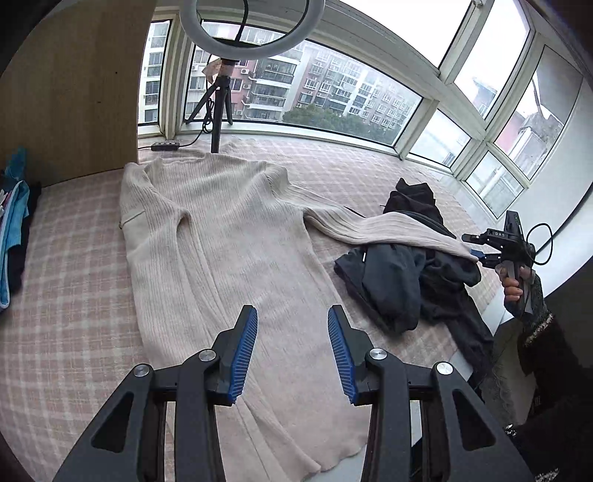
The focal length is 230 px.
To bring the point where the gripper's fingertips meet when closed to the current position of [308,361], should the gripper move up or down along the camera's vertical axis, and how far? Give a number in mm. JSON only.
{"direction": "down", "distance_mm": 94}

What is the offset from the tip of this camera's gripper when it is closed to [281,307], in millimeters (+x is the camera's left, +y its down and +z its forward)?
(14, 35, 147)

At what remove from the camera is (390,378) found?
2.43 inches

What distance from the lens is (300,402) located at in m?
0.21

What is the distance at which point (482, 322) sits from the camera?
0.37 metres

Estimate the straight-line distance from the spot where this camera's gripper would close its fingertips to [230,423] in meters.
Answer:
0.16

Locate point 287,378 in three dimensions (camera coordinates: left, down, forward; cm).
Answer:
(0.7, 14.1, 22.6)

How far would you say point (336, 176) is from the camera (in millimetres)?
549

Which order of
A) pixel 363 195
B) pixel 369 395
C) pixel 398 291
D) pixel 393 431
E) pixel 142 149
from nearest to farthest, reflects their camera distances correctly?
pixel 393 431 → pixel 369 395 → pixel 398 291 → pixel 142 149 → pixel 363 195

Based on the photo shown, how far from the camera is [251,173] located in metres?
0.43

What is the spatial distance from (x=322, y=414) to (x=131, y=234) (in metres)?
0.33

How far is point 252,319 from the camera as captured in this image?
0.11 metres

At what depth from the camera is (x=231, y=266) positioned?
29.2 centimetres

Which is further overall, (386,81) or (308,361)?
(386,81)

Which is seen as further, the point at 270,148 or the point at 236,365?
the point at 270,148

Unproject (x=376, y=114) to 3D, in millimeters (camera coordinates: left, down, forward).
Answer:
(-312, -511, 701)

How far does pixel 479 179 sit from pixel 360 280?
59.45 inches

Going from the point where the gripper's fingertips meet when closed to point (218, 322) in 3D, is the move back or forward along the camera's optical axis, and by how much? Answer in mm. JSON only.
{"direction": "forward", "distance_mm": 106}

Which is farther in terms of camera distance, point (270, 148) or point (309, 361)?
point (270, 148)

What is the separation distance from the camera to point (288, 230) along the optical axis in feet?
1.16

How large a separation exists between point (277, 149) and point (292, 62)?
26.3 centimetres

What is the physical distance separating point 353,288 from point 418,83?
0.76 meters

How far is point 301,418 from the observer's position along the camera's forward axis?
0.20 metres

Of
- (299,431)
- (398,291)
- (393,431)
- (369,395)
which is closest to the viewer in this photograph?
(393,431)

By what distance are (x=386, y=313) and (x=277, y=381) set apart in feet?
0.60

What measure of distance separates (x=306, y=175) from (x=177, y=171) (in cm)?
28.3

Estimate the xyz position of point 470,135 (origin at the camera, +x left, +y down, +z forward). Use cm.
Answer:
(-108.7, -70.9, 93.7)
